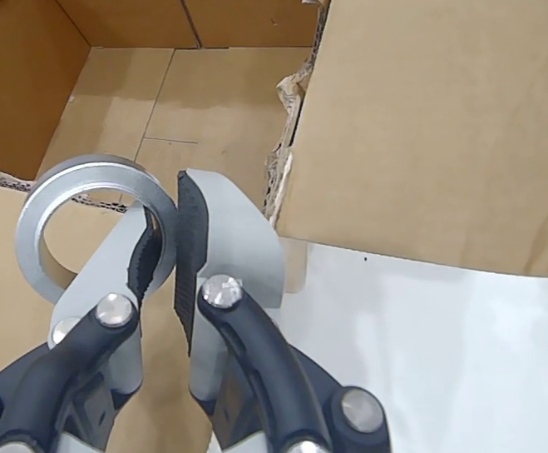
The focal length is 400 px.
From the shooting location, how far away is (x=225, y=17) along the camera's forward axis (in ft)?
1.18

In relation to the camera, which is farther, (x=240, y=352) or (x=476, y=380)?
(x=476, y=380)

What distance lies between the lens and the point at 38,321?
162mm

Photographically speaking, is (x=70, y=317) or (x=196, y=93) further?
(x=196, y=93)

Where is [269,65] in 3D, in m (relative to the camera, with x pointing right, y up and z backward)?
(-0.003, 0.149, -0.384)

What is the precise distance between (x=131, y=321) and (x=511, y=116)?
0.14m

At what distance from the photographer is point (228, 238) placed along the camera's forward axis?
95mm

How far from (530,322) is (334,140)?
0.709 ft

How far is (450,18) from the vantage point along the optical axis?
0.17 meters

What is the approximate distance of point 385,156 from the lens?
0.17 m

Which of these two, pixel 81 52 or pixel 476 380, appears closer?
pixel 476 380

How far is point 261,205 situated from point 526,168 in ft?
0.71

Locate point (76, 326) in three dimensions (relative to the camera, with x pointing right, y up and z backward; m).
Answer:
(-0.039, -0.021, -0.078)

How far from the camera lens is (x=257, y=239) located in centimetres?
9.8

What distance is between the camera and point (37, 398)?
0.205 feet

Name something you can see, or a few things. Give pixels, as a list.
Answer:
- metal ring [91,231]

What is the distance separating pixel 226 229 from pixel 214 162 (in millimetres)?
279

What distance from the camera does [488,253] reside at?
0.15 m
